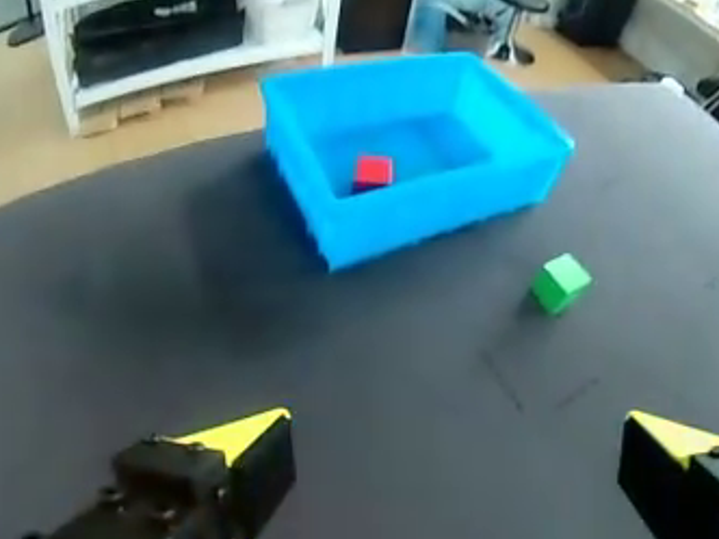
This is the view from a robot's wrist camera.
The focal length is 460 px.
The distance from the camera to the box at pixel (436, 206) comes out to 12.9 in.
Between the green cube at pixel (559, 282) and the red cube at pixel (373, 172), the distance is 6.5 in.
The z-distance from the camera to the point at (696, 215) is 16.7 in.
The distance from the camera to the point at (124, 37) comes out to 54.4 in.
